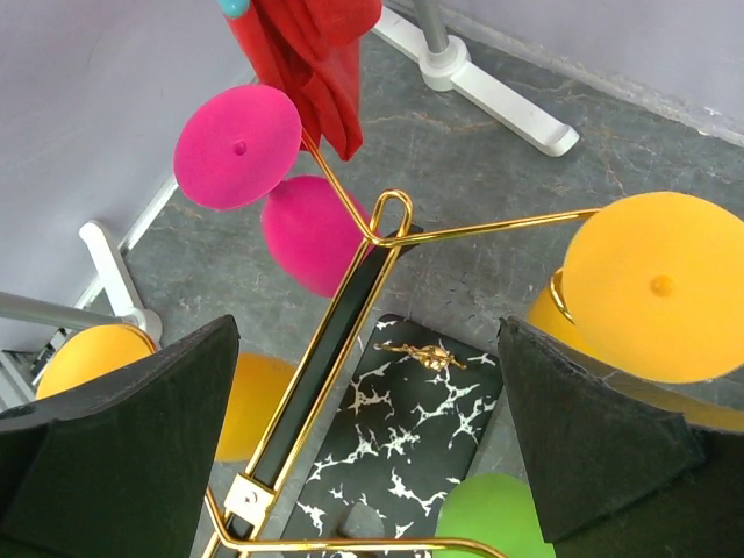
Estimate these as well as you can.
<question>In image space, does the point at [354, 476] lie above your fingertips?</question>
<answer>no</answer>
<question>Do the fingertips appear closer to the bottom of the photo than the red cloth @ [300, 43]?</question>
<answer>yes</answer>
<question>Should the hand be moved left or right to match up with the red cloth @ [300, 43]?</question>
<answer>left</answer>
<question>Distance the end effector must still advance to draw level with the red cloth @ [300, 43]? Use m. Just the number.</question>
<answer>0.195</answer>
